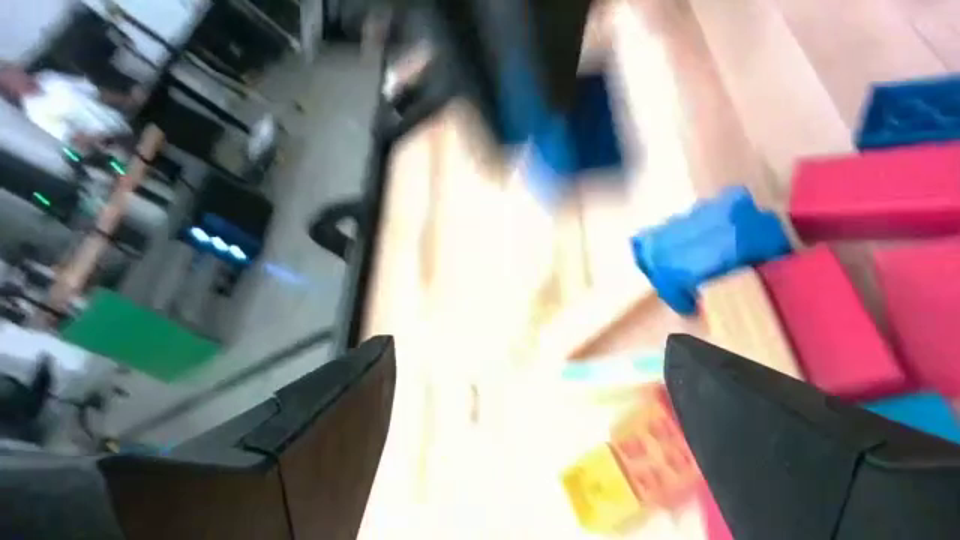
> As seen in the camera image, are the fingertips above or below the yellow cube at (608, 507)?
Above
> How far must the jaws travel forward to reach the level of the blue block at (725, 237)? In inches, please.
5.1
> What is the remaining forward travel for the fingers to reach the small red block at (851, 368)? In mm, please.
63
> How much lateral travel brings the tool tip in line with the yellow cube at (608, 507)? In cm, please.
4.8 right
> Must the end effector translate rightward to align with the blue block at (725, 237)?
Yes
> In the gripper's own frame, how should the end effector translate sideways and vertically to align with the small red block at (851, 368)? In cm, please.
12.9 right; 4.0 down
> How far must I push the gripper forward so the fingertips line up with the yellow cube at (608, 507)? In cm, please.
8.0
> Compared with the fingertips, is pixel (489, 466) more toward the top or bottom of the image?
Bottom
